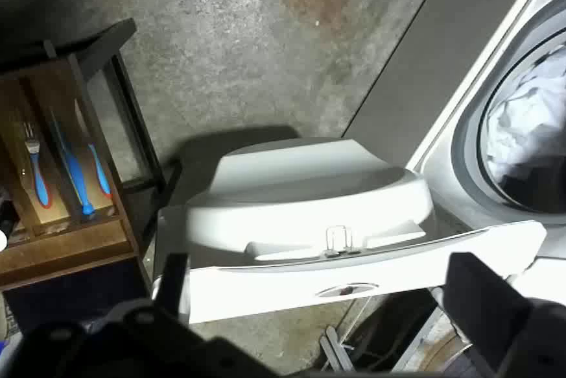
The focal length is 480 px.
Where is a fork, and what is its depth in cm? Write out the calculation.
Position in the image: (32, 143)
Endpoints: (27, 121), (46, 207)
Apparent size = √((46 - 27)² + (207 - 121)²) = 88 px
Actual size ≈ 12.8 cm
Depth = focal length · actual size / apparent size = 480 · 12.8 / 88 = 69.8 cm
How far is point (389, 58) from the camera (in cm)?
140.5
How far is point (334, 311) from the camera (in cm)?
194.0
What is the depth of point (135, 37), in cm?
129.2
